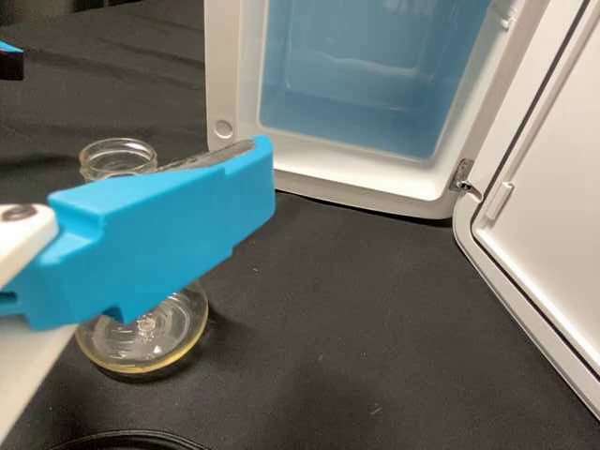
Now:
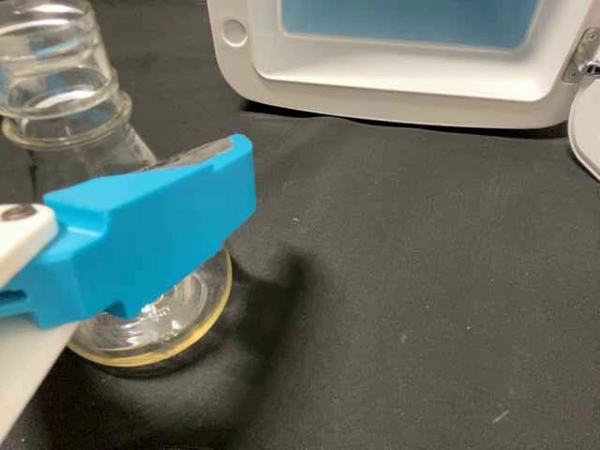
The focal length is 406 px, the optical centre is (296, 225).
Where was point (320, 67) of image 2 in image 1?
[284, 156]
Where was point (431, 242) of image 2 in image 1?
[349, 294]
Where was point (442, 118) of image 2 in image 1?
[368, 204]
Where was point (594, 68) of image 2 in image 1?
[466, 186]
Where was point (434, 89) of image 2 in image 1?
[364, 183]
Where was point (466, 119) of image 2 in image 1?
[385, 207]
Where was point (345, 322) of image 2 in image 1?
[282, 345]
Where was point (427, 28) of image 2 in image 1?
[366, 135]
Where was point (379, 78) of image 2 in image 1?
[326, 170]
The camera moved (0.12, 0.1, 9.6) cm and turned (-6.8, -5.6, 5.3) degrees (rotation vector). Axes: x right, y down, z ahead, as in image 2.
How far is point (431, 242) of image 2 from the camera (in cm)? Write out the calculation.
Match in image 1: (349, 294)
Lens distortion: small
With the camera's turn undone = (349, 294) rotated by (6.8, 5.6, -5.3) degrees = (393, 239)
Disparity in x = 393 - 431 = -38 px
Pixels from centre = 393 - 296 = 97 px
Depth = (focal length * move right - pixels from centre * move ahead) / disparity = (406 * 0.12 - 97 * 9.6) / (-38) = (48.72 - 931.2) / (-38) = -882.48 / (-38) = 23.2 cm
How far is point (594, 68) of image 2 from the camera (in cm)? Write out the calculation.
Match in image 1: (466, 186)
Lens distortion: small
With the camera's turn undone = (466, 186) rotated by (6.8, 5.6, -5.3) degrees = (512, 115)
Disparity in x = 512 - 594 = -82 px
Pixels from centre = 512 - 296 = 216 px
Depth = (focal length * move right - pixels from centre * move ahead) / disparity = (406 * 0.12 - 216 * 9.6) / (-82) = (48.72 - 2073.6) / (-82) = -2024.88 / (-82) = 24.7 cm
